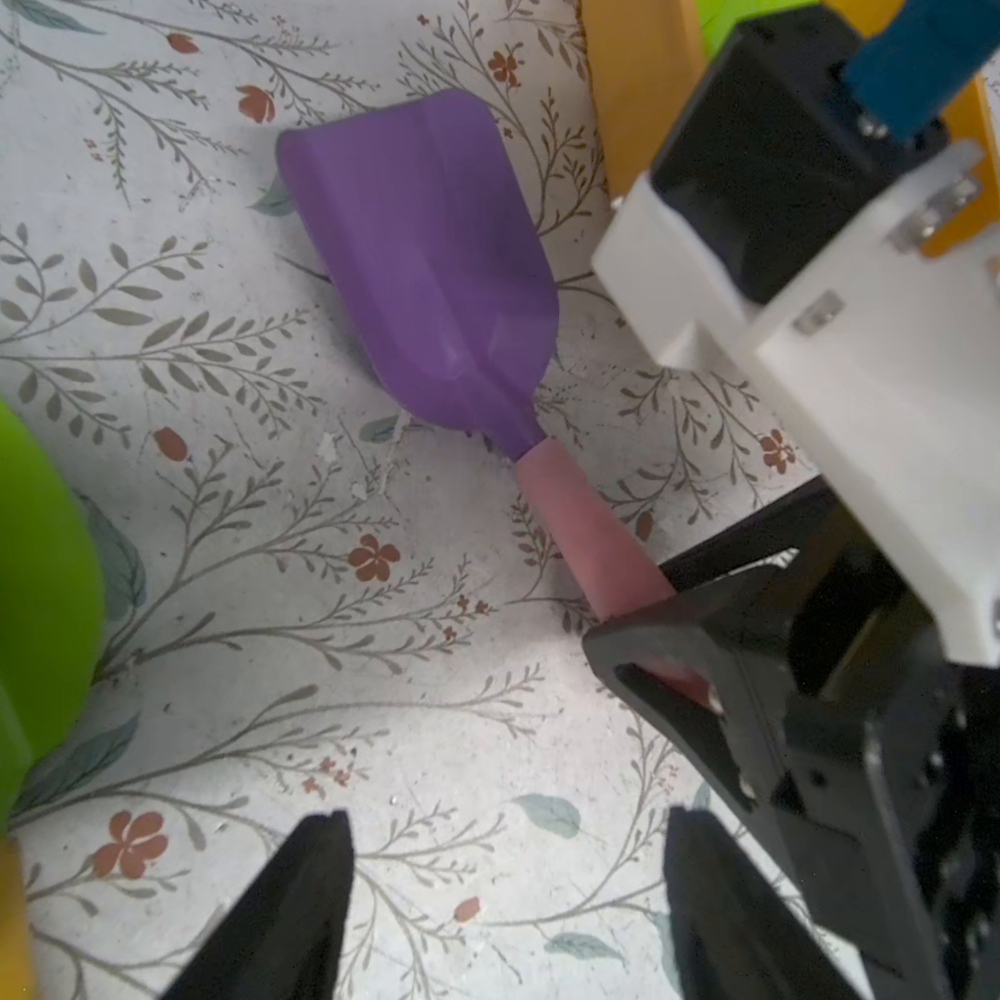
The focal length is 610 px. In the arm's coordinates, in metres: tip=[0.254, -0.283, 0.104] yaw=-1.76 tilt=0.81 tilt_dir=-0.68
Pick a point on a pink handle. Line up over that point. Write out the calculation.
Pink handle: at (619, 578)
Spot straight below the gripper: (361, 755)
Offset right in the image ≈ 0.066 m
Offset up in the image ≈ 0.046 m
Image right, in the arm's axes = (cos(yaw), sin(yaw)) = (cos(-1.76), sin(-1.76)) = (-0.188, -0.982)
Image up, in the arm's axes = (-sin(yaw), cos(yaw)) = (0.982, -0.188)
Move = offset right × image right + offset up × image up = 0.066 × (-0.188, -0.982) + 0.046 × (0.982, -0.188) = (0.033, -0.073) m
Goal = tip + move = (0.254, -0.283) + (0.033, -0.073) = (0.287, -0.356) m
Distance to move = √(0.033² + (-0.073)²) = 0.080 m
Lined up before the move (within 0.02 m)? 0.080 ≥ 0.02, so no
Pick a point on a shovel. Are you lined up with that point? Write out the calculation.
Shovel: at (401, 181)
Spot straight below the gripper: (361, 755)
Offset right in the image ≈ -0.002 m
Offset up in the image ≈ 0.151 m
Image right, in the arm's axes = (cos(yaw), sin(yaw)) = (cos(-1.76), sin(-1.76)) = (-0.188, -0.982)
Image up, in the arm's axes = (-sin(yaw), cos(yaw)) = (0.982, -0.188)
Move = offset right × image right + offset up × image up = -0.002 × (-0.188, -0.982) + 0.151 × (0.982, -0.188) = (0.149, -0.026) m
Goal = tip + move = (0.254, -0.283) + (0.149, -0.026) = (0.403, -0.309) m
Distance to move = √(0.149² + (-0.026)²) = 0.151 m
Lined up (within 0.02 m)? 0.151 ≥ 0.02, so no
